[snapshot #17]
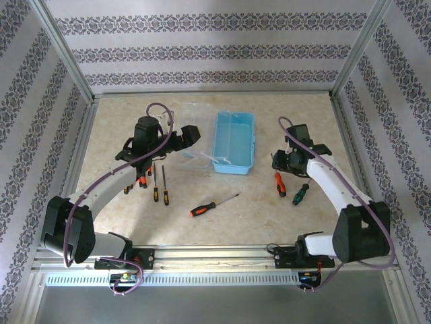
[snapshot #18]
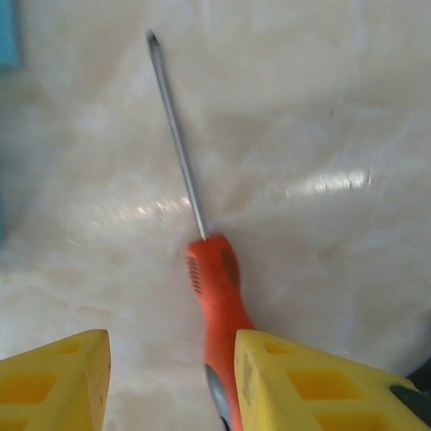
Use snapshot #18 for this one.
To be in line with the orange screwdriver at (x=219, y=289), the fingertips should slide 2.1cm right.
